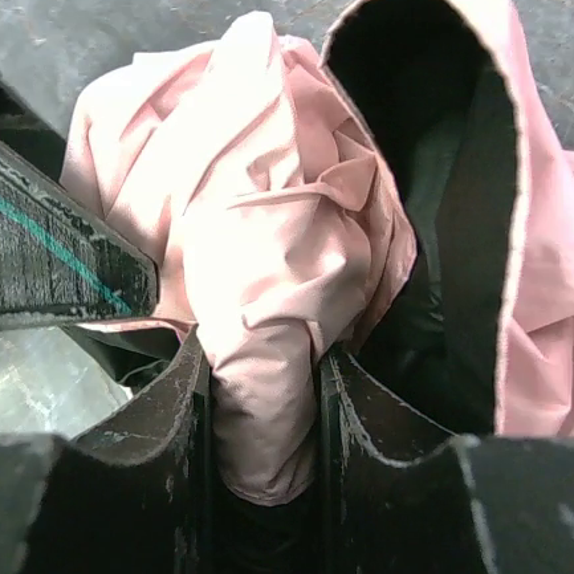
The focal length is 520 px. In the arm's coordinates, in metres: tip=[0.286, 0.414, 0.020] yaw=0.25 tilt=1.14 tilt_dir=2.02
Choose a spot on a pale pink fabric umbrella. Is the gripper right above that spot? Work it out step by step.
Pale pink fabric umbrella: pixel (222, 151)
Where the gripper would land: (270, 340)
Offset right in the picture ≈ 0.012 m, ignoring height (the point only appears left of the landing spot because of the viewpoint)
Offset up in the picture ≈ 0.032 m
Picture right, in the arm's axes = (cos(yaw), sin(yaw)) = (cos(0.25), sin(0.25)) = (0.969, 0.247)
Picture up, in the arm's axes = (-sin(yaw), cos(yaw)) = (-0.247, 0.969)
Move = offset right × picture right + offset up × picture up = 0.012 × (0.969, 0.247) + 0.032 × (-0.247, 0.969) = (0.004, 0.034) m
Target = tip + move = (0.286, 0.414) + (0.004, 0.034) = (0.290, 0.448) m
Distance to move = √(0.004² + 0.034²) = 0.034 m
Lined up (within 0.02 m)? 0.034 ≥ 0.02, so no
